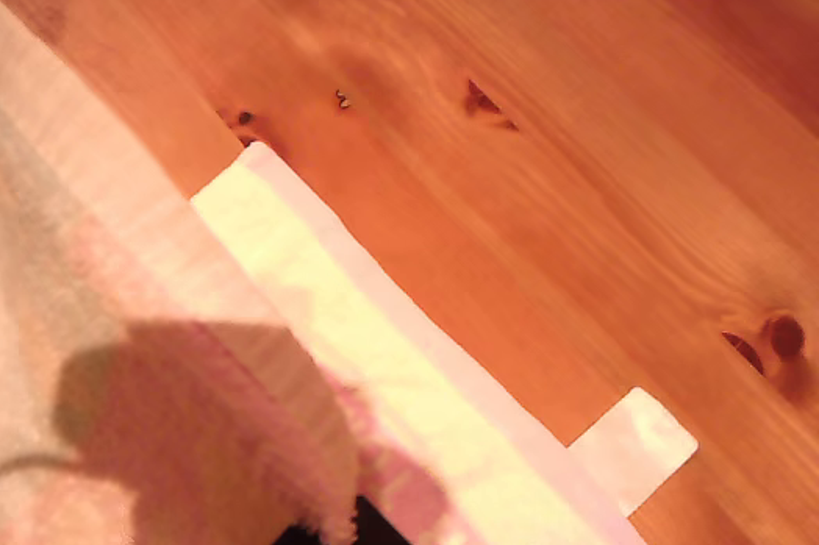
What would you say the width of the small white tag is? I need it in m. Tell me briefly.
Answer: Around 0.035 m, I'd say.
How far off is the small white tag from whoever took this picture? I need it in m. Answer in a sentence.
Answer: It's roughly 0.244 m from the lens.
